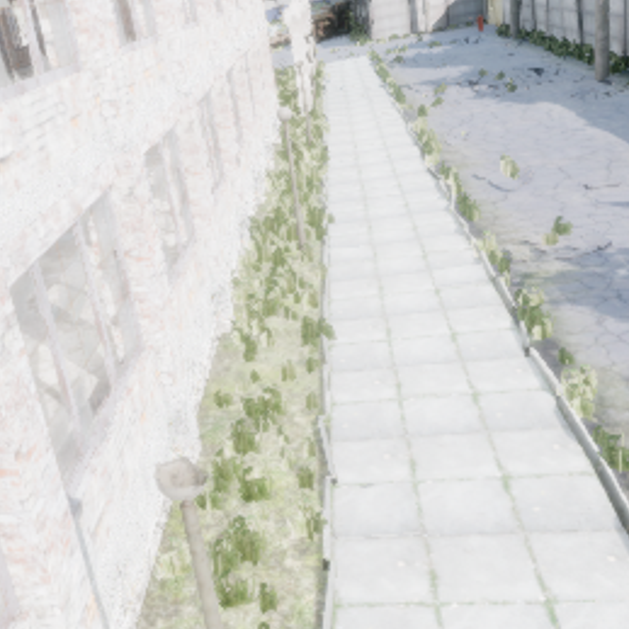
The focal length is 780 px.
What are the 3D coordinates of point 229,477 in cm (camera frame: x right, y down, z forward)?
(-117, 210, 1016)

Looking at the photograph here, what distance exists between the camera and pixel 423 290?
15.4 m

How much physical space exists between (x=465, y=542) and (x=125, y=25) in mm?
30689

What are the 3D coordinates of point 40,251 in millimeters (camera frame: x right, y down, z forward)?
(-2389, -552, 6384)

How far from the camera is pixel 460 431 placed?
10844 mm

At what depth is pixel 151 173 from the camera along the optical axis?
2346 centimetres

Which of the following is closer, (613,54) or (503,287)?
(503,287)

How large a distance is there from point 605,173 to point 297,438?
525 inches

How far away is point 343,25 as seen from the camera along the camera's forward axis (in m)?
79.4

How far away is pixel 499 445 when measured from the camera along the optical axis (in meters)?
10.5

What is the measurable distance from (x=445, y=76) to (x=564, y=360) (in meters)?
31.4

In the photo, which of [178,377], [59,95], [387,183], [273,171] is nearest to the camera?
[59,95]

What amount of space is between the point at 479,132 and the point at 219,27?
37.9 feet

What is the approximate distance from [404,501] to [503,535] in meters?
1.12

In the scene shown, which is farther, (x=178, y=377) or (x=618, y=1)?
(x=618, y=1)

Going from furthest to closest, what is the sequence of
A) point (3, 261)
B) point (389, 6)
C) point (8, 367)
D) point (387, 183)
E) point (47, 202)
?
point (389, 6) > point (387, 183) > point (47, 202) > point (3, 261) > point (8, 367)

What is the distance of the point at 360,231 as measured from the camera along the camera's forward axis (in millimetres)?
19191

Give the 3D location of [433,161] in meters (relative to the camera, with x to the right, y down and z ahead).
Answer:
(3.28, -4.59, 23.96)

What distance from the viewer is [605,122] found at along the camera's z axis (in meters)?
26.0

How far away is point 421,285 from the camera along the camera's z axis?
15634 mm

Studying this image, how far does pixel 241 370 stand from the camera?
13.1 metres

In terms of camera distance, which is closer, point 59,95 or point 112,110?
point 59,95

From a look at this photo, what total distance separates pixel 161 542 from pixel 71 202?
4.29 m
